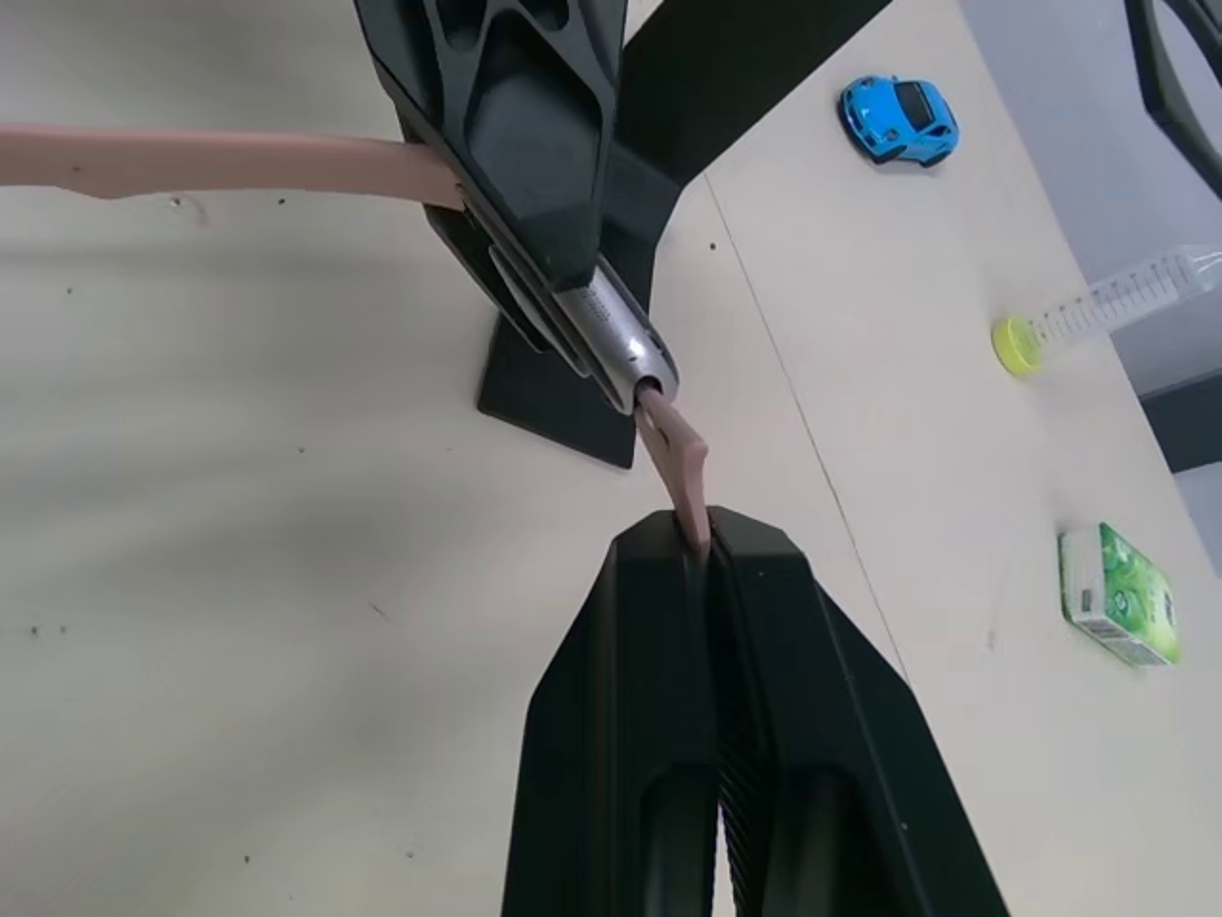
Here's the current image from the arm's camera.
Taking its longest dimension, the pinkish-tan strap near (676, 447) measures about 0.7 in.
